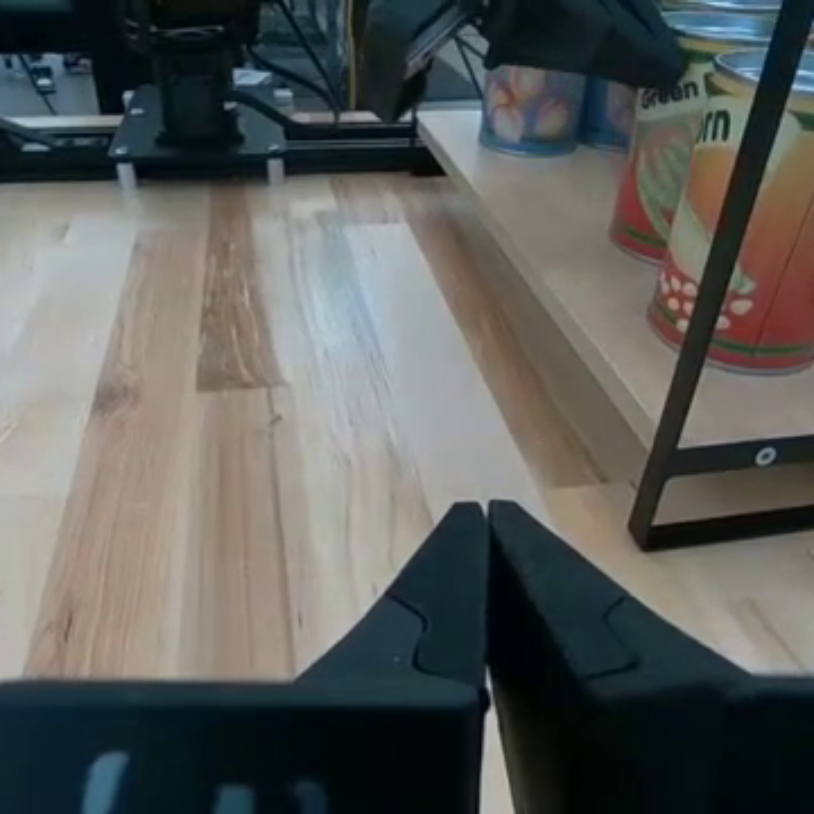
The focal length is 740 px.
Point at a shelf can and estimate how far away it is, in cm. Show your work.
Location: (532, 98)
Opposite edges: (484, 106), (579, 118)
Apparent size = sqrt((579 - 484)**2 + (118 - 106)**2) = 96 px
Physical size ~ 6.1 cm
Depth = focal length * physical size / apparent size = 740 * 6.1 / 96 = 47.0 cm
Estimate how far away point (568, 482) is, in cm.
28.8
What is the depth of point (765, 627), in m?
0.235
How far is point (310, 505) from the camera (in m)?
0.273
